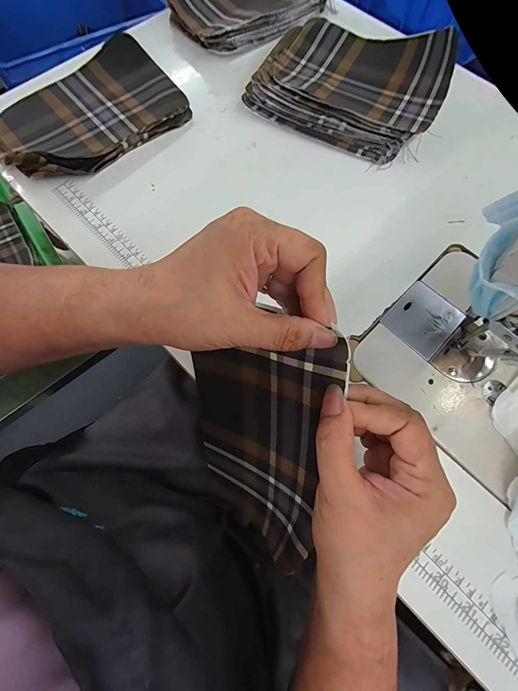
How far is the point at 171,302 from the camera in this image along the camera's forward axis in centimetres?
16.1

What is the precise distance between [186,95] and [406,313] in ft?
1.228

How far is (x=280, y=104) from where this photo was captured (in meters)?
0.383

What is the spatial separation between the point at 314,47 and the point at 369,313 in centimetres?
36.6

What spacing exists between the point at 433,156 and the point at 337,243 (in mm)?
167

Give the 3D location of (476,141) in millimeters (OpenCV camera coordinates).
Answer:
(244, -228, 362)

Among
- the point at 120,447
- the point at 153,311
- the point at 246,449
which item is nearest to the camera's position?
the point at 153,311

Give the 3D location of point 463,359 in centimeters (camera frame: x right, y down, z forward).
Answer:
(18.6, 1.3, 29.4)

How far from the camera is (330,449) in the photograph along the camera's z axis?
0.183 meters

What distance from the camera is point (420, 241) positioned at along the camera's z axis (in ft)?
1.108

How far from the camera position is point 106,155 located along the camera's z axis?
36.0cm

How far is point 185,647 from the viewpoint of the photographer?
7.73 inches

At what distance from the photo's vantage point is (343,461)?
180 mm

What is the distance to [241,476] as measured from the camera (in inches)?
11.41

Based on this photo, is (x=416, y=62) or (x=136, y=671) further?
(x=416, y=62)

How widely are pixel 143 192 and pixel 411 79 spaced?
1.126 ft

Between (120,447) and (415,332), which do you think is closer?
(415,332)

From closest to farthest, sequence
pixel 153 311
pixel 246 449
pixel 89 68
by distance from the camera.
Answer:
pixel 153 311, pixel 246 449, pixel 89 68

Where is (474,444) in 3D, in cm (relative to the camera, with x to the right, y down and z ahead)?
(17.9, 8.2, 26.9)

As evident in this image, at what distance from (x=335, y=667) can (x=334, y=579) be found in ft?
0.154

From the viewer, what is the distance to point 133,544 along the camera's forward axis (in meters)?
0.265

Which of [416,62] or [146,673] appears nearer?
[146,673]

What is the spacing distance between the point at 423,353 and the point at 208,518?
280mm
